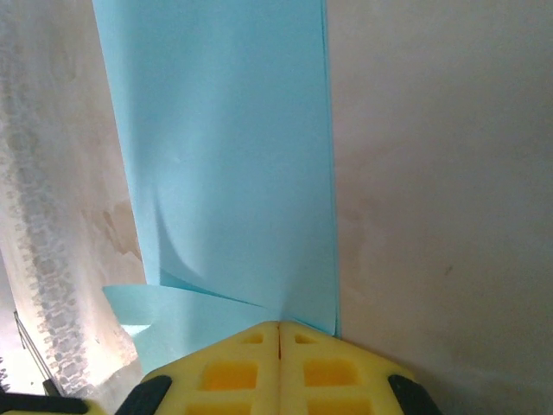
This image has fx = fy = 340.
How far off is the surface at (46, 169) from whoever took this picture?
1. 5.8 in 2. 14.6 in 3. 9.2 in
3. 9.2 in
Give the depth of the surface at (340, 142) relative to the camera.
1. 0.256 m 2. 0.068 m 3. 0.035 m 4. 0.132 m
2. 0.068 m
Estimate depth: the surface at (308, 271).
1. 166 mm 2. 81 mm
2. 81 mm
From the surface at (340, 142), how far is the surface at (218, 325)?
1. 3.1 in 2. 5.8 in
1. 3.1 in
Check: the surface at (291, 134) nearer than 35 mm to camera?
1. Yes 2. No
2. No
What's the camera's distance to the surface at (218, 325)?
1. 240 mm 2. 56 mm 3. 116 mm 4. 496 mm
3. 116 mm
